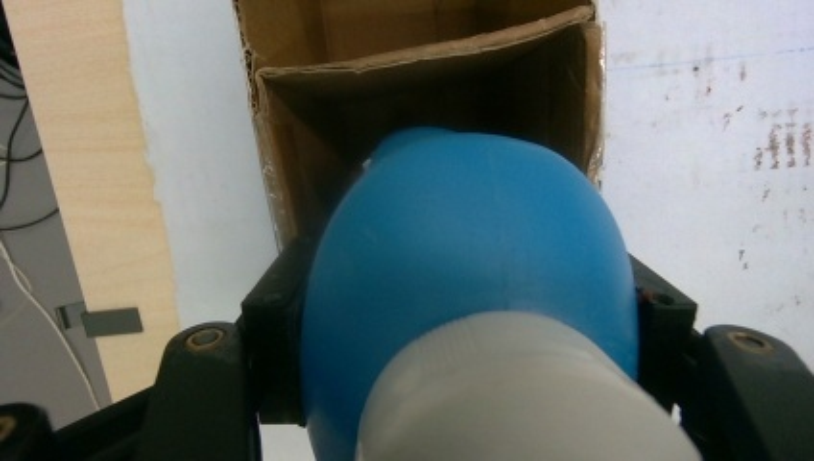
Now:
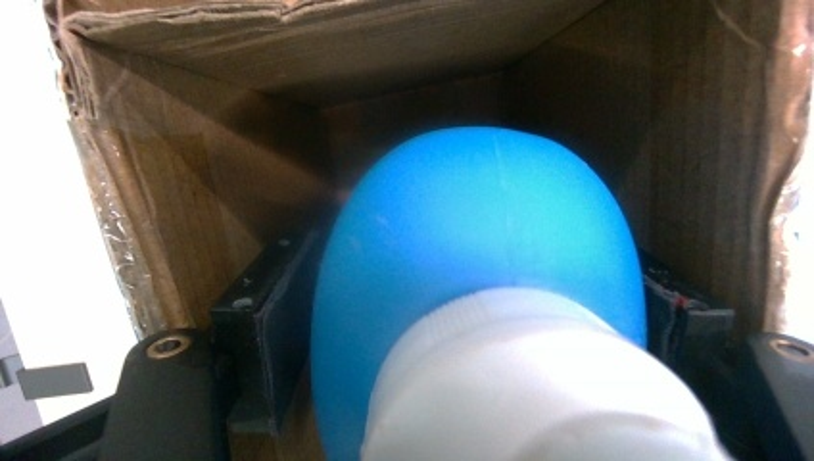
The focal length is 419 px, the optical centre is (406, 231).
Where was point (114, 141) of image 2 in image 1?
[270, 126]
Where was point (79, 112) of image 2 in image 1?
[258, 112]
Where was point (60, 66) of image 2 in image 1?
[250, 90]
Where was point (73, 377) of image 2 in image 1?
[127, 319]
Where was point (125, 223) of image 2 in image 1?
[273, 166]
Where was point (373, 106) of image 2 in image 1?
[381, 106]
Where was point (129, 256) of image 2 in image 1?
[273, 185]
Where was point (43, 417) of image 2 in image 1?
[100, 353]
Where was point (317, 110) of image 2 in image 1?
[339, 108]
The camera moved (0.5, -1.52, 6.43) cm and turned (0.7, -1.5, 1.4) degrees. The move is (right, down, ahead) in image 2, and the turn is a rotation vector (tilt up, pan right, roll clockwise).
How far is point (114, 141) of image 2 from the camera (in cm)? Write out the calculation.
Match in image 1: (270, 126)
Lens distortion: small
With the camera's turn undone = (270, 126) rotated by (-0.7, 1.5, -1.4) degrees = (280, 135)
Shift in x = 280 − 114 = 166 px
Pixels from centre = 280 − 406 = -126 px
Depth = (focal length × move right − pixels from centre × move ahead) ÷ shift = (419 × 0.5 − (-126) × 6.43) ÷ 166 = (209.5 − (-810.18)) ÷ 166 = 1019.68 ÷ 166 = 6.1 cm
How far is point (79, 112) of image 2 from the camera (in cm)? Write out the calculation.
Match in image 1: (258, 112)
Lens distortion: small
With the camera's turn undone = (258, 112) rotated by (-0.7, 1.5, -1.4) degrees = (268, 122)
Shift in x = 268 − 79 = 189 px
Pixels from centre = 268 − 406 = -138 px
Depth = (focal length × move right − pixels from centre × move ahead) ÷ shift = (419 × 0.5 − (-138) × 6.43) ÷ 189 = (209.5 − (-887.34)) ÷ 189 = 1096.84 ÷ 189 = 5.8 cm
